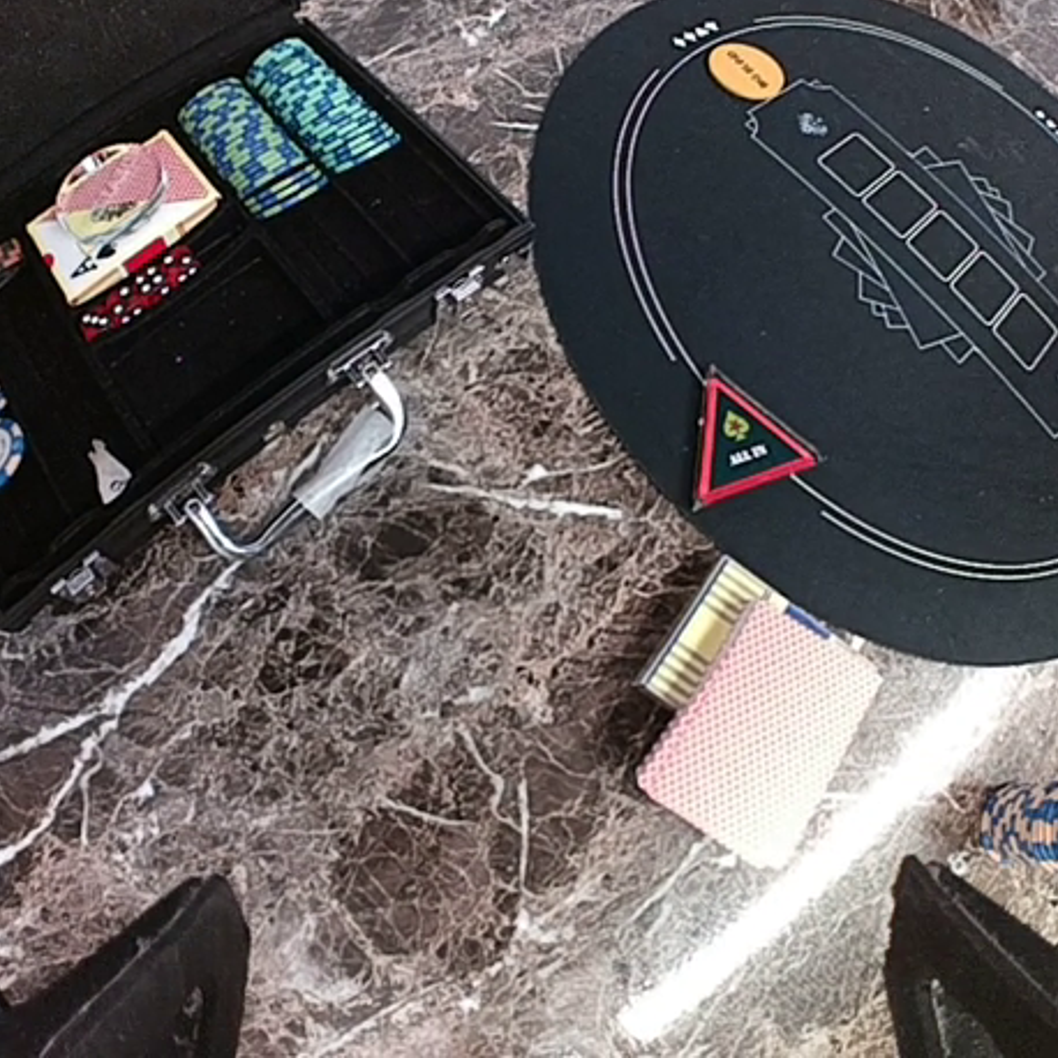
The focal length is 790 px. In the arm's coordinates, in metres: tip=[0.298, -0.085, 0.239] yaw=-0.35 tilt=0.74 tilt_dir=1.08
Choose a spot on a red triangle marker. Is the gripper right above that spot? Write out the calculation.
Red triangle marker: at (749, 451)
Going straight down, the gripper lands at: (495, 809)
Offset right in the picture ≈ 0.116 m
Offset up in the picture ≈ 0.154 m
Picture right, in the arm's axes = (cos(yaw), sin(yaw)) = (cos(-0.35), sin(-0.35)) = (0.939, -0.343)
Picture up, in the arm's axes = (-sin(yaw), cos(yaw)) = (0.343, 0.939)
Move = offset right * picture right + offset up * picture up = 0.116 * (0.939, -0.343) + 0.154 * (0.343, 0.939) = (0.162, 0.105) m
New position = tip + move = (0.298, -0.085) + (0.162, 0.105) = (0.460, 0.020) m
Distance to move = sqrt(0.162^2 + 0.105^2) = 0.193 m
Lined up (within 0.02 m)? 0.193 >= 0.02, so no
